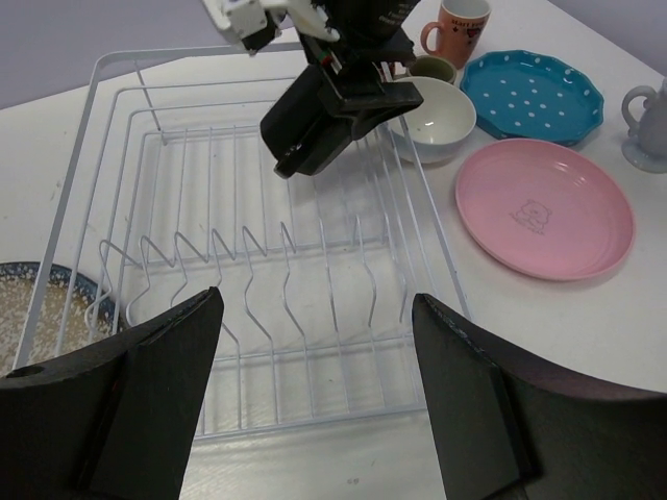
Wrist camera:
To put the pink plate near x=544, y=206 where the white bowl near x=433, y=119 is, should it go right or left in the photo?
left
If the robot picked up the pink plate near x=544, y=206 and carried it over to the white bowl near x=433, y=119, would it move up or down in the image?
up
